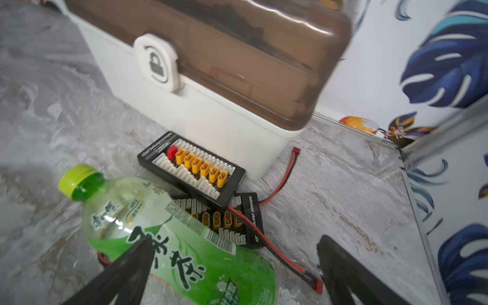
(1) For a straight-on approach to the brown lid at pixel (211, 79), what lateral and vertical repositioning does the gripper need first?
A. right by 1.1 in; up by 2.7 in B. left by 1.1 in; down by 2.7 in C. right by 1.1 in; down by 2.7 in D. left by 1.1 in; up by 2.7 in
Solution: D
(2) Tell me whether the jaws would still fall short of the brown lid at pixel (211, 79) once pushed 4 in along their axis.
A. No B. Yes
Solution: B
